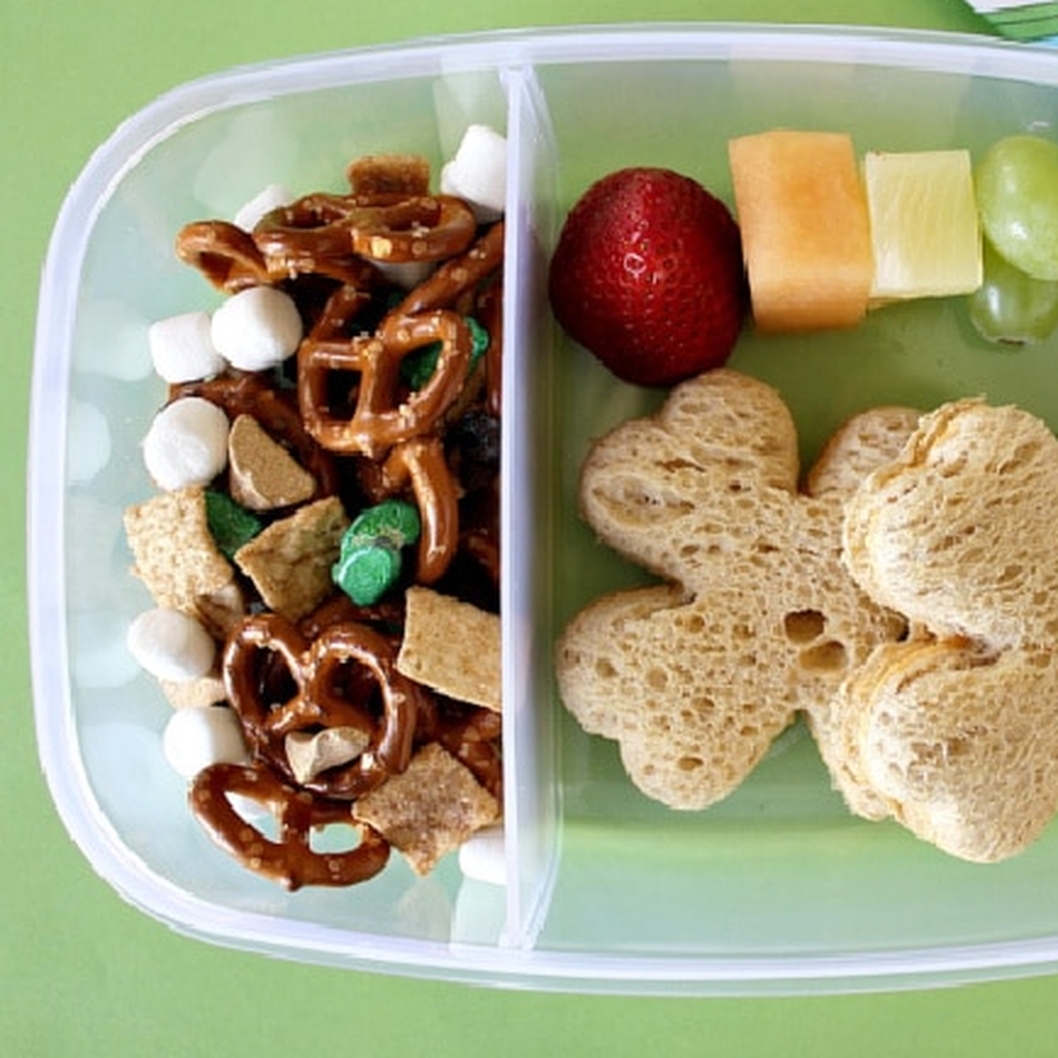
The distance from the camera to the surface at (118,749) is 35.0 centimetres.
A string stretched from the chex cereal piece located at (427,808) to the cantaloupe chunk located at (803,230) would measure 11.0 centimetres.
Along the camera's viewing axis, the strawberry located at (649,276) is 33.2 centimetres out.
